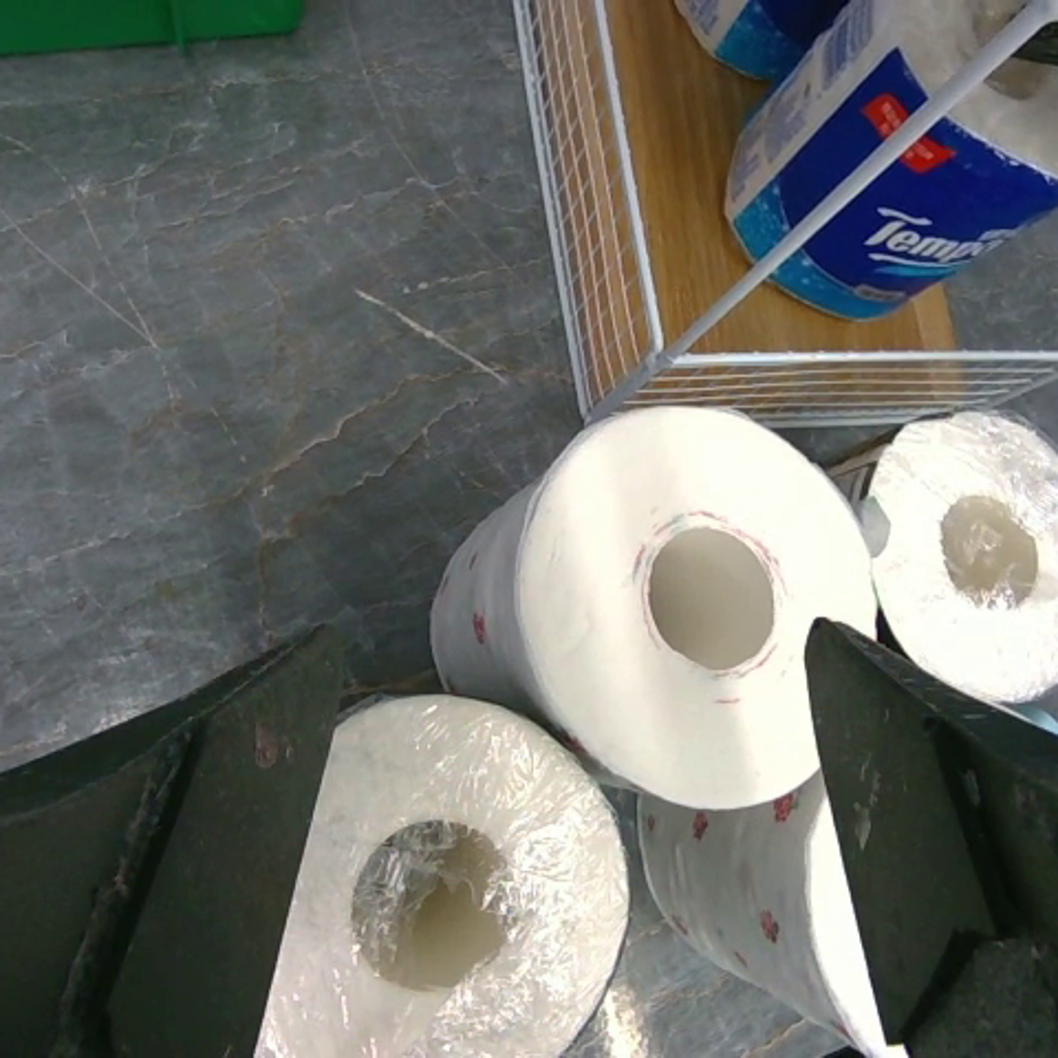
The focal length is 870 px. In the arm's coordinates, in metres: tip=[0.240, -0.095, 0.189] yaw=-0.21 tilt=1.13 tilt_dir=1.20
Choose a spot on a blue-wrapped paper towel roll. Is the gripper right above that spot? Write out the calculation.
Blue-wrapped paper towel roll: pixel (1026, 142)
Spot straight below the gripper: (423, 689)
Error right in the image: about 0.177 m
Error up in the image: about 0.177 m
Image right, in the arm's axes = (cos(yaw), sin(yaw)) = (cos(-0.21), sin(-0.21)) = (0.978, -0.208)
Image up, in the arm's axes = (-sin(yaw), cos(yaw)) = (0.208, 0.978)
Move = error right * image right + error up * image up = 0.177 * (0.978, -0.208) + 0.177 * (0.208, 0.978) = (0.210, 0.136) m
Target = tip + move = (0.240, -0.095) + (0.210, 0.136) = (0.450, 0.041) m
Distance to move = sqrt(0.210^2 + 0.136^2) = 0.250 m
Lined up (within 0.02 m)? 0.250 >= 0.02, so no
